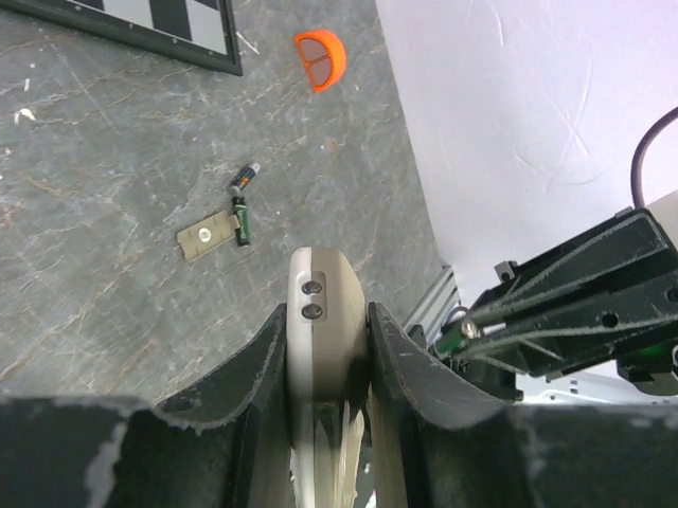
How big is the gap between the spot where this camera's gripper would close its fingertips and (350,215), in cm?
41.6

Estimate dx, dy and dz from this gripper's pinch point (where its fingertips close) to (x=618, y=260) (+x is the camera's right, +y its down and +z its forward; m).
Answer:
(0.148, -0.015, 0.089)

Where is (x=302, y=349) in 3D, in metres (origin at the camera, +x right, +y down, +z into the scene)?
(-0.009, 0.023, 0.109)

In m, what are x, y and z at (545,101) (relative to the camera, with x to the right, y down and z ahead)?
(0.309, -0.230, 0.686)

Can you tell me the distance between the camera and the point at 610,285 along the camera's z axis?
24.7cm

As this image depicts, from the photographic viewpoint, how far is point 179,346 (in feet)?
1.077

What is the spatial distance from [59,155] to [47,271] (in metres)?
0.071

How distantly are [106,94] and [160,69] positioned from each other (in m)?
0.056

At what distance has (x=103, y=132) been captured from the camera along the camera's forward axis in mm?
298

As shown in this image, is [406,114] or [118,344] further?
[406,114]

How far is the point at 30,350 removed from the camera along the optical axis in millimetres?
246

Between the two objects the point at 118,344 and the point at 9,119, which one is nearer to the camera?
the point at 9,119

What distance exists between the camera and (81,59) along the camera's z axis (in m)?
0.291

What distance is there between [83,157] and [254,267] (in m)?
0.165

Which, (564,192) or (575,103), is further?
(564,192)

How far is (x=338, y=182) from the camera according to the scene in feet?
1.791

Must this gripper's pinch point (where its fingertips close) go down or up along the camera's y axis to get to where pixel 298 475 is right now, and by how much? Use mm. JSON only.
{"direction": "down", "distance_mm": 37}

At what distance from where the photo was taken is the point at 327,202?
519 mm

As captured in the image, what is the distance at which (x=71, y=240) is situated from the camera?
0.893ft

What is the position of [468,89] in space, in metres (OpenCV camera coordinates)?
(0.205, -0.261, 0.725)

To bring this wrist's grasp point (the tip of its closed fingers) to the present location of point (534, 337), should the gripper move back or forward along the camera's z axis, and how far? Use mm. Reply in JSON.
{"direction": "forward", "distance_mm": 83}

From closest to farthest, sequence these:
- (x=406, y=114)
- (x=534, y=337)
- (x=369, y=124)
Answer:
1. (x=534, y=337)
2. (x=369, y=124)
3. (x=406, y=114)

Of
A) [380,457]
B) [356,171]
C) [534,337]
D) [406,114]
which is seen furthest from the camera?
[406,114]

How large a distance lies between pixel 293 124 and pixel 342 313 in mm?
401

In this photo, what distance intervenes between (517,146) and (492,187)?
0.076 m

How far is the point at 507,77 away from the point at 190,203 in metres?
0.557

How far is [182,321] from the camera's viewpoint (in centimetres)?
33.3
